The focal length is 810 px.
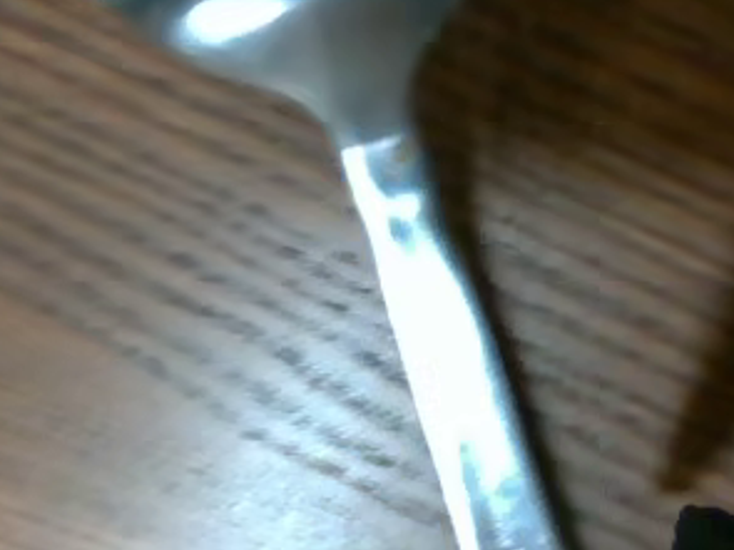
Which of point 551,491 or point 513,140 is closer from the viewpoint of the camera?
point 513,140

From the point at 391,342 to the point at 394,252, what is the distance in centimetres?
1.2

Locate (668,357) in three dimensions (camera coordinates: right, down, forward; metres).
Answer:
(0.034, 0.009, 0.098)

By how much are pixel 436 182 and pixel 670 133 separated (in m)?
0.02

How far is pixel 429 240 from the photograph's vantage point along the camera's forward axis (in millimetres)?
88

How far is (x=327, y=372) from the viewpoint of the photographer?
9.8 cm

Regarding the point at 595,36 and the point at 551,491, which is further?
the point at 551,491

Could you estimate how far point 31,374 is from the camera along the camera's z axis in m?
0.10

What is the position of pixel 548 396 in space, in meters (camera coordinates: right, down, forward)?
(0.021, 0.014, 0.100)

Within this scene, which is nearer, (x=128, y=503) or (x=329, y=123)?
(x=329, y=123)

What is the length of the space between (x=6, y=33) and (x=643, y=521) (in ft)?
0.32

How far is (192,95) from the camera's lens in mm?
80

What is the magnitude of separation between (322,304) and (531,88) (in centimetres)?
3.3

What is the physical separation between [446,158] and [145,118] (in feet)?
0.10

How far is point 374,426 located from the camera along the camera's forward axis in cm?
10.2

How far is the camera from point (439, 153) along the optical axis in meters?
0.08

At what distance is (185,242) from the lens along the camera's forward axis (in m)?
0.09

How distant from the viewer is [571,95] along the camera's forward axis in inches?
3.22

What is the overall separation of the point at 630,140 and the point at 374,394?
0.04 metres

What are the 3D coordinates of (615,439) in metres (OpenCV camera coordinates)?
(0.030, 0.020, 0.104)

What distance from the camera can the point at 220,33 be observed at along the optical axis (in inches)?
2.69
